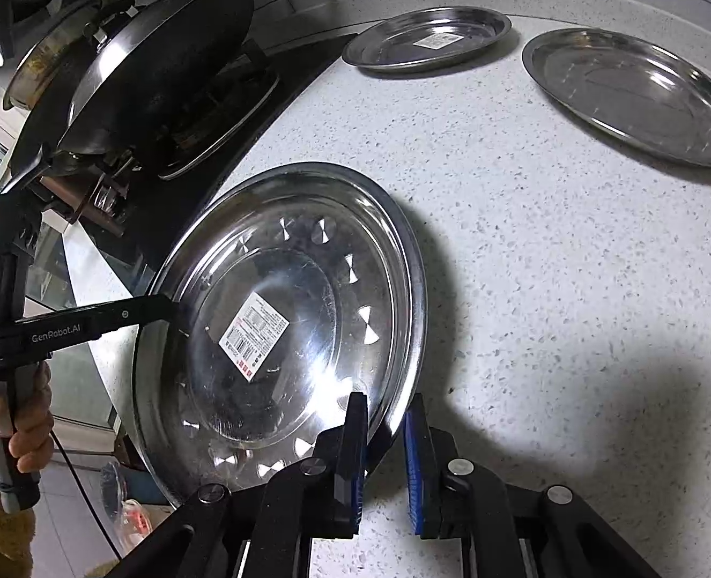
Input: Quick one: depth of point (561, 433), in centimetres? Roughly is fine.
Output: I'd say 8 cm.
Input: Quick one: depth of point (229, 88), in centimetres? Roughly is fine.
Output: I'd say 32 cm.
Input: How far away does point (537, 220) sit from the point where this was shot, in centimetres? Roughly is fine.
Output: 12 cm or so.
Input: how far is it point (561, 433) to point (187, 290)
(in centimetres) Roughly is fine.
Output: The distance is about 20 cm.
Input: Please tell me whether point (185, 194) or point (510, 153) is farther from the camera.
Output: Point (185, 194) is the farther one.
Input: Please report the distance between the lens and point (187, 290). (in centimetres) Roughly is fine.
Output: The depth is 19 cm.
